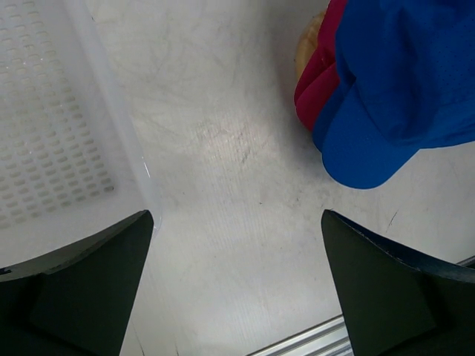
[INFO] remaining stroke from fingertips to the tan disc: 28 cm
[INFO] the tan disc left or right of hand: right
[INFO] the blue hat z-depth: 23 cm
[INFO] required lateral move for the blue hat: right
